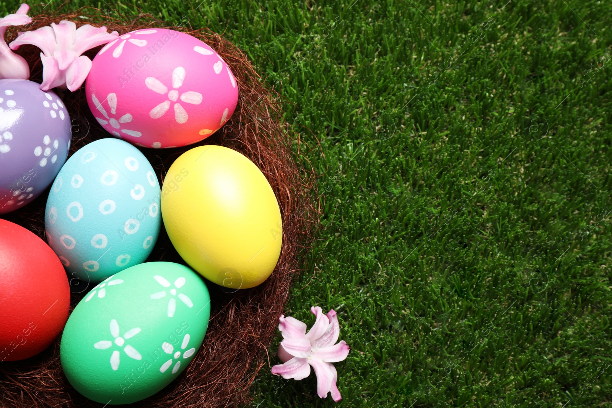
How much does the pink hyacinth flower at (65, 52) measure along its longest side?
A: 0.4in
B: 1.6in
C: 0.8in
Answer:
B: 1.6in
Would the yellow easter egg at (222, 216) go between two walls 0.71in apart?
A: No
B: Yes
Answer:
A: No
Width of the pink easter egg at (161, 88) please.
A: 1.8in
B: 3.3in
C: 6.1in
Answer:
A: 1.8in
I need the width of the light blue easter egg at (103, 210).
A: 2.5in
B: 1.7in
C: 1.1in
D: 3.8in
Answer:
B: 1.7in
